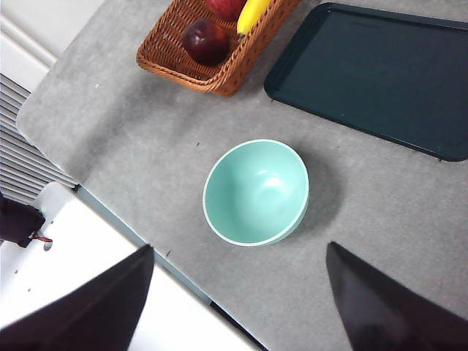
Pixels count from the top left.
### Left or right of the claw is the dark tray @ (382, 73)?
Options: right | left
right

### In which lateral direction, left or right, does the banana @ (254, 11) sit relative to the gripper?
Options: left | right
right

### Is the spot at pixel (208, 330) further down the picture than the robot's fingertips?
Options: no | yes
yes

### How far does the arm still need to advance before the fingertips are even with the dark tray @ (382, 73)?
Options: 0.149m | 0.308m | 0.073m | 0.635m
0.308m

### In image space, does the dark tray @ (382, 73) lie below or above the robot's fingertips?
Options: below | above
above

